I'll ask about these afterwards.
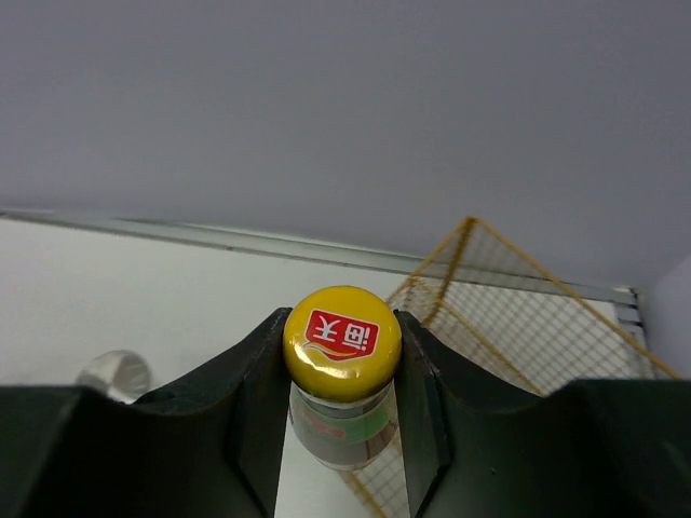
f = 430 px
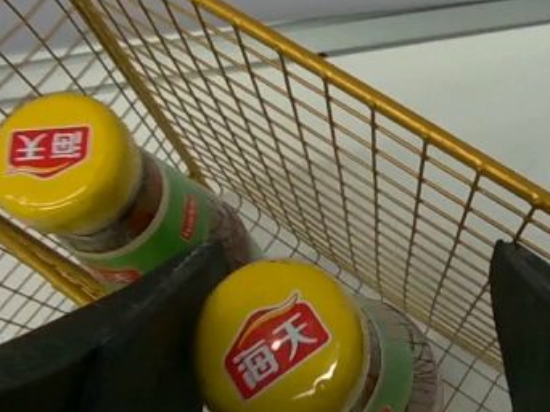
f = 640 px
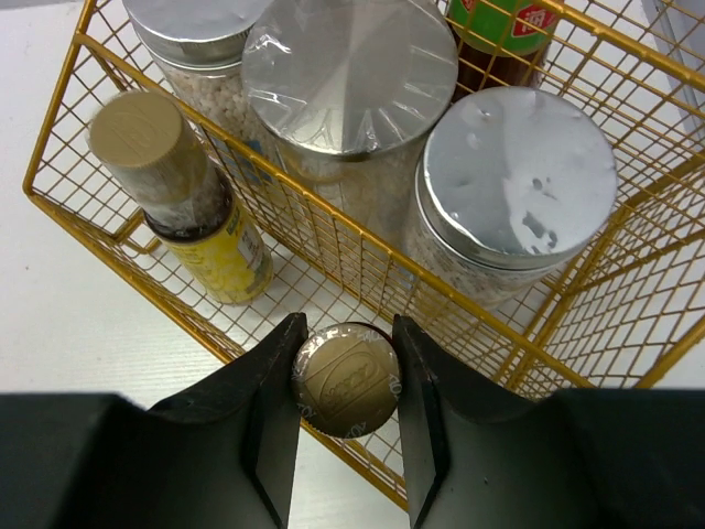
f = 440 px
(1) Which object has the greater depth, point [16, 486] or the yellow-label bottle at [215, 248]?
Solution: The yellow-label bottle at [215, 248], by depth.
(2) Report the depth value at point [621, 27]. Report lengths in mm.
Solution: Approximately 357 millimeters.
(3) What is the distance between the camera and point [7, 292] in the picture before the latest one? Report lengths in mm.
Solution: Roughly 389 millimeters from the viewpoint.
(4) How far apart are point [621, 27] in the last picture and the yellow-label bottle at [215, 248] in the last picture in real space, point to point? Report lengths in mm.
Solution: The distance is about 382 millimeters.
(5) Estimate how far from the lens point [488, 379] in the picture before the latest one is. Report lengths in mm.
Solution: Roughly 320 millimeters.
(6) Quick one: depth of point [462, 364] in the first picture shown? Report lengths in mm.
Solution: Approximately 93 millimeters.
